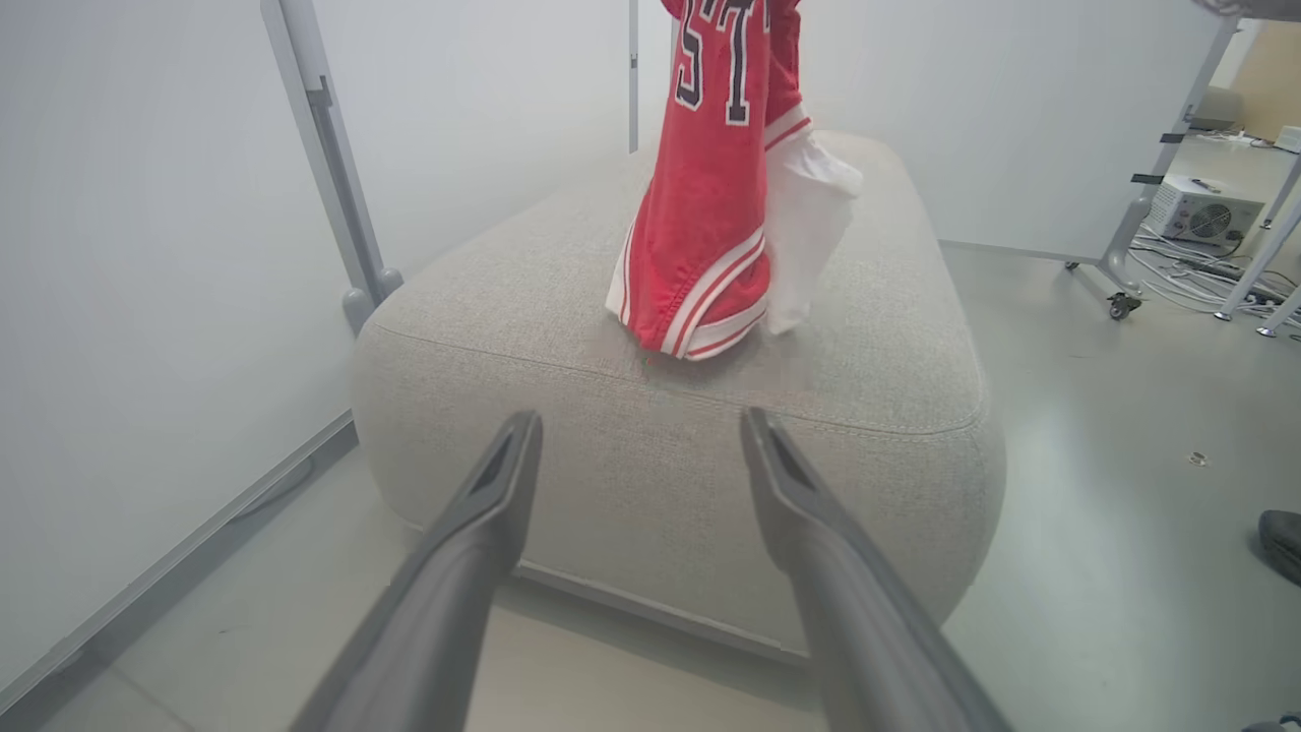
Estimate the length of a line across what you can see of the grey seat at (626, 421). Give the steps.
Physical span: about 56.6 cm
Edge pixels: (376, 483), (973, 337)
Span in pixels = sqrt((973 - 376)^2 + (483 - 337)^2) = 615 px
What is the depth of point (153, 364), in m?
0.49
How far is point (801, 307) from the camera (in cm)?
34.8
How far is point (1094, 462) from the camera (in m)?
0.77
